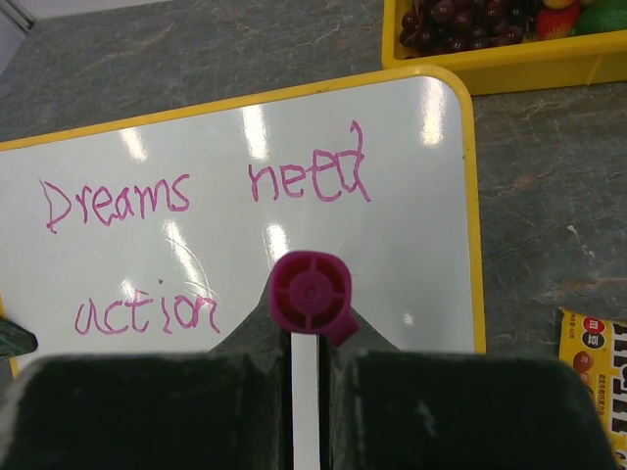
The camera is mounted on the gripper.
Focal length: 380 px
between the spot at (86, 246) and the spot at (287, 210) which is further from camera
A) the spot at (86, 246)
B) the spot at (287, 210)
A
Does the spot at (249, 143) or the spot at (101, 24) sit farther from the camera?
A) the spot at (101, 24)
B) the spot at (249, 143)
A
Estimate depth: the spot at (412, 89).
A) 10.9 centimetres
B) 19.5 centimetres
B
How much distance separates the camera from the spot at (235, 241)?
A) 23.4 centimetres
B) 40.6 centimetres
A
